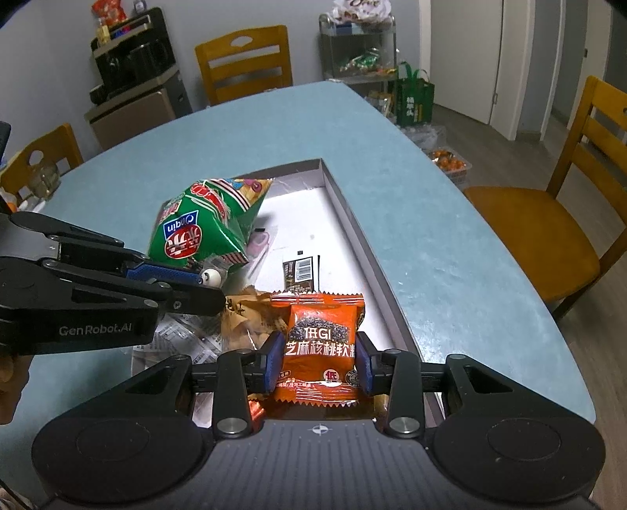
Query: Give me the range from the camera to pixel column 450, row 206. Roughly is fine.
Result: 307 millimeters.
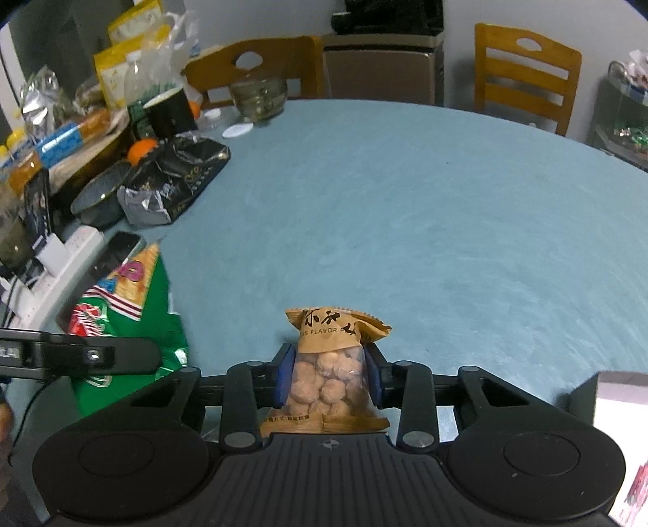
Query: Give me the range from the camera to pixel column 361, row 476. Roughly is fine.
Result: 46 millimeters.
